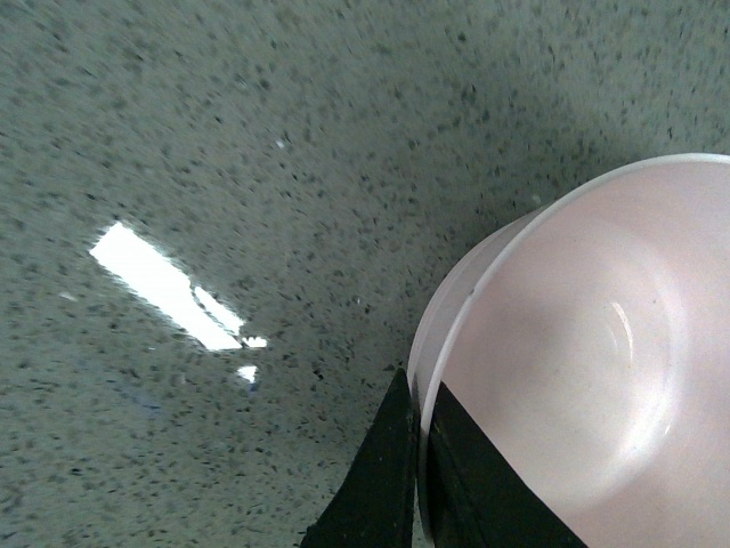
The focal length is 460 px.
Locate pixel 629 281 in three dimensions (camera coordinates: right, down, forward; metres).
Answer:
(0.082, 0.001, 0.140)

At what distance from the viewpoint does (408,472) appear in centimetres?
7.0

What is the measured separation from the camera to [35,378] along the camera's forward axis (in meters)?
0.128

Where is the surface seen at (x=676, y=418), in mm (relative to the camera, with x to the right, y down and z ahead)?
(101, 45, 146)

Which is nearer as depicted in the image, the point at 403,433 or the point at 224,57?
the point at 403,433

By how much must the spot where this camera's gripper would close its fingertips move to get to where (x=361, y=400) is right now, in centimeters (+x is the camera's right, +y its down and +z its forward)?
(-0.9, 1.5, 4.1)

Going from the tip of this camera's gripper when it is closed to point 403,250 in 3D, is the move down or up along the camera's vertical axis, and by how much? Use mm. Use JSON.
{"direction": "up", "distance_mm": 31}

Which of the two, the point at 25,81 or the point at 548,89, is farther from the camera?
the point at 548,89

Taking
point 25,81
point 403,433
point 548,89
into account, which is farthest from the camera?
point 548,89

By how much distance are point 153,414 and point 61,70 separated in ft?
0.327

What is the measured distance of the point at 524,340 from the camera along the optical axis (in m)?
0.140

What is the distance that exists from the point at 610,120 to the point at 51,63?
0.543 feet

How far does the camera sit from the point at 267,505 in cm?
14.0

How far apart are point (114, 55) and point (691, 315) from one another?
0.186 m

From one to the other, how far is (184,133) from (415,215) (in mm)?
71

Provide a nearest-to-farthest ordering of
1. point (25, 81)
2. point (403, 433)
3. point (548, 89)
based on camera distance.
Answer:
point (403, 433)
point (25, 81)
point (548, 89)

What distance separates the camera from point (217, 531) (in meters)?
0.139

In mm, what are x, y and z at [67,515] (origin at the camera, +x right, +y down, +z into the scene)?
(-88, 70, 133)

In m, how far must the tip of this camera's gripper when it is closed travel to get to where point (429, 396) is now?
0.018

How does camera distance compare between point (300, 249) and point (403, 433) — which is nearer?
point (403, 433)

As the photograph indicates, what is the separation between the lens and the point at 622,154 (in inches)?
5.77

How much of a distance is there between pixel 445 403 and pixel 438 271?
61mm

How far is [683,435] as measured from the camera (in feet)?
0.471

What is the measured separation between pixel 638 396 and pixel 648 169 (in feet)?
0.292

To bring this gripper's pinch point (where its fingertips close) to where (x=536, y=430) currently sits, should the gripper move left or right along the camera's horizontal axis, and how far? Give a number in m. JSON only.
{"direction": "right", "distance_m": 0.047}

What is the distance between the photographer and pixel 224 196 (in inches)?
5.15

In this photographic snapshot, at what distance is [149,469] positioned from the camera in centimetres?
13.5
